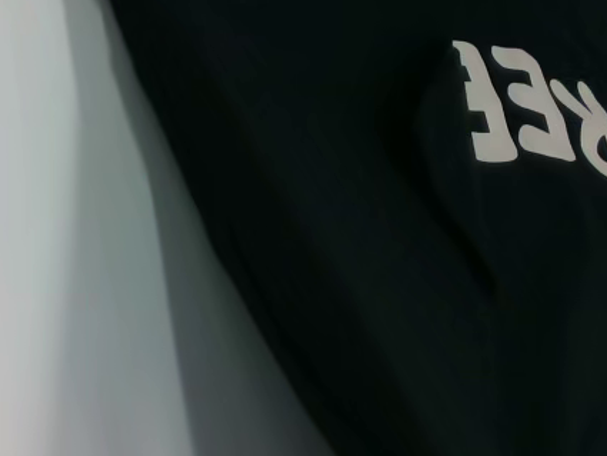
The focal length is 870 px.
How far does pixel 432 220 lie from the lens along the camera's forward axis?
0.959ft

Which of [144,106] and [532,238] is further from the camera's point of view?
[532,238]

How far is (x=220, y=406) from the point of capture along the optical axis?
0.22 metres

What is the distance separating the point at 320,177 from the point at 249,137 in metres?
0.03

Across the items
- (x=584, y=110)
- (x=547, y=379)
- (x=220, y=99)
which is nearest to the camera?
(x=220, y=99)

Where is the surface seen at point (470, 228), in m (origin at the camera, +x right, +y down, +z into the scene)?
(0.057, 0.000, 0.298)

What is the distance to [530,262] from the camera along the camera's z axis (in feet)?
1.05

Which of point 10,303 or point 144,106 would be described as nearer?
point 10,303

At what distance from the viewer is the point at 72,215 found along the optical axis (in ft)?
0.71

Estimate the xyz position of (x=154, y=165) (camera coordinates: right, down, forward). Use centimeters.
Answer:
(-4.1, -1.7, 23.8)

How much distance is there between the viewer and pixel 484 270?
297 mm

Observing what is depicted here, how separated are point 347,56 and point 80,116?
4.22 inches

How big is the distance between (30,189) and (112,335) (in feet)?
0.13

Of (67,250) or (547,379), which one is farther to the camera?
(547,379)

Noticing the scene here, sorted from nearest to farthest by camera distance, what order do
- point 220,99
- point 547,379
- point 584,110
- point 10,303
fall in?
point 10,303, point 220,99, point 547,379, point 584,110

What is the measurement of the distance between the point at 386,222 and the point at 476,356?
5.1 cm

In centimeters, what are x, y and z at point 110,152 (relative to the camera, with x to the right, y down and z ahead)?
(-5.1, -2.0, 23.0)

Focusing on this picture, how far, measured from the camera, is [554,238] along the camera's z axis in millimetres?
333

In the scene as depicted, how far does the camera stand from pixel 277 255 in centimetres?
23.5

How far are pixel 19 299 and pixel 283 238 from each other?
0.07 m

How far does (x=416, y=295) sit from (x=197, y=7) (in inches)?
4.29

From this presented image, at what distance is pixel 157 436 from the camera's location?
210 mm

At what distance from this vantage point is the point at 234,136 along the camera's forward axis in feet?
0.79
